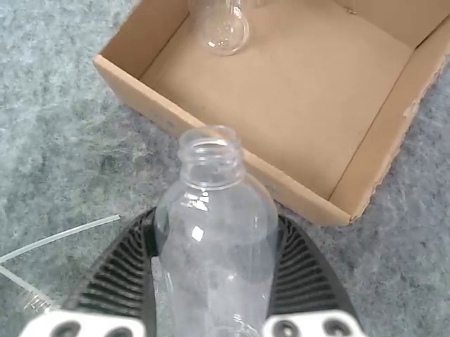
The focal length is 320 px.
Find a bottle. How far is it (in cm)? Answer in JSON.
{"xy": [216, 217], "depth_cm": 11.2}
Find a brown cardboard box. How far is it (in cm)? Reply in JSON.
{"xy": [327, 83], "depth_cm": 23.0}
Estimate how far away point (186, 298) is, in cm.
12.0
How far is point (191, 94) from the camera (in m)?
0.22
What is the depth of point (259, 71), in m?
0.23
